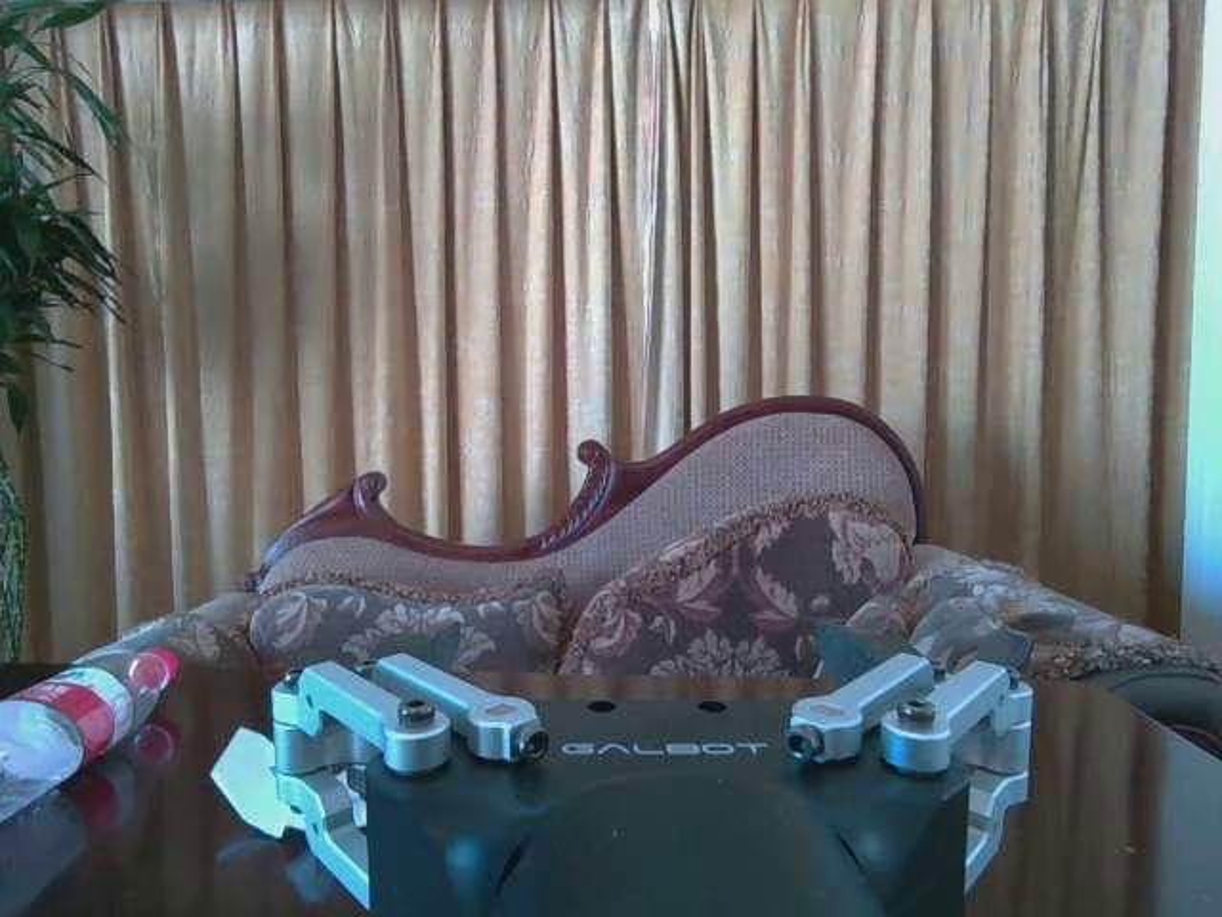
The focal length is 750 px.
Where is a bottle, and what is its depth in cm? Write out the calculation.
Pixel: (69, 717)
Opposite edges: (48, 679), (101, 756)
Span in the image = √((101 − 48)² + (756 − 679)²) = 93 px
True span ≈ 6.4 cm
Depth = focal length × true span / span in the image = 750 × 6.4 / 93 = 51.6 cm
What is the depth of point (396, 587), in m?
1.690
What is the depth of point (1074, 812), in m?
0.443
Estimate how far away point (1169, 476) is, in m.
2.297
